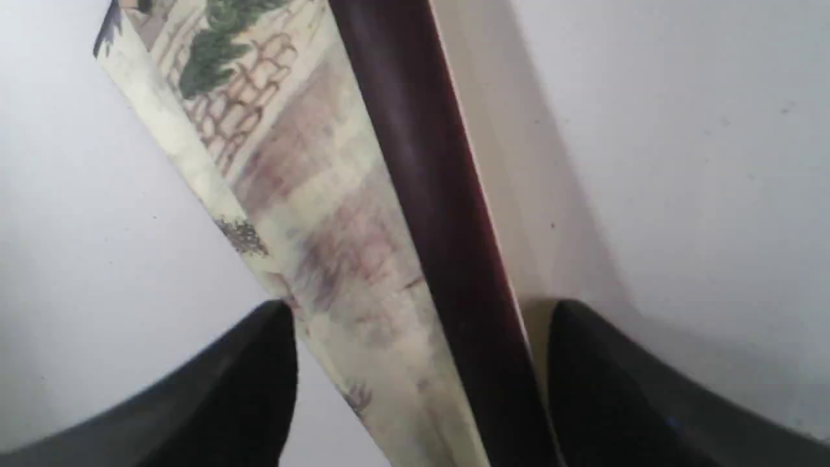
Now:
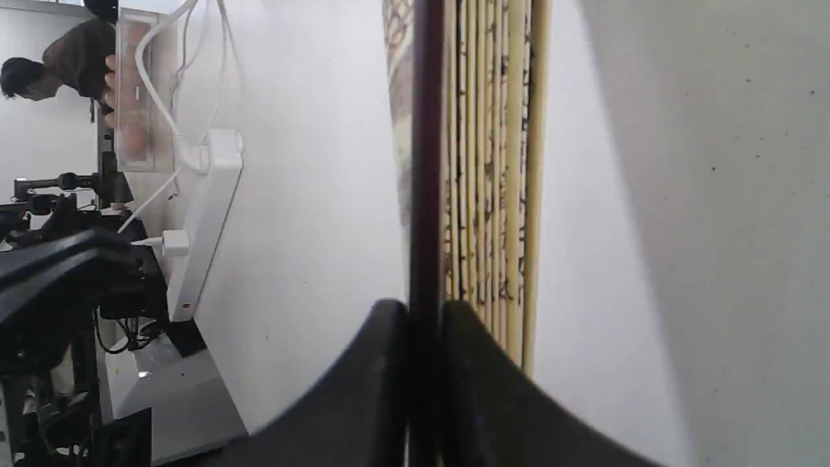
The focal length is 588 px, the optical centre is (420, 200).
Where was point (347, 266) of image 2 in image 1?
[72, 376]
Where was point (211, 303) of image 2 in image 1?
out of view
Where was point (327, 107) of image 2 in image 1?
[8, 212]
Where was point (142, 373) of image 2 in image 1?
out of view
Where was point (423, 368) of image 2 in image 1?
on the gripper
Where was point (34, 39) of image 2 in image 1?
out of view
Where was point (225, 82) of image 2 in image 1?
out of view
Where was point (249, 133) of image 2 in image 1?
out of view
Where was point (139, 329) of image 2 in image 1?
out of view
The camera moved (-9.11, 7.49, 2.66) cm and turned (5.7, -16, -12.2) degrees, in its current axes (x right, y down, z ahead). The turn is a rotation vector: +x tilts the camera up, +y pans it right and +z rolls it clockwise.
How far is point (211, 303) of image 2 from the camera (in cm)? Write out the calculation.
In image 1: out of view, so can't triangulate
Estimated depth ≈ 83.6 cm
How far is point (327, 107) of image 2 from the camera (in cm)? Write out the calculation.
In image 1: (8, 212)
Lens distortion: small
Without the rotation = (8, 212) rotated by (-5.7, 16, 12.2) degrees = (216, 205)
Disparity in x = 216 − 327 = -111 px
Pixels from centre = 216 − 420 = -204 px
Depth = (focal length × move right − pixels from centre × move ahead) ÷ disparity = (588 × (-9.11) − (-204) × 2.66) ÷ (-111) = (-5356.68 − (-542.64)) ÷ (-111) = -4814.04 ÷ (-111) = 43.4 cm
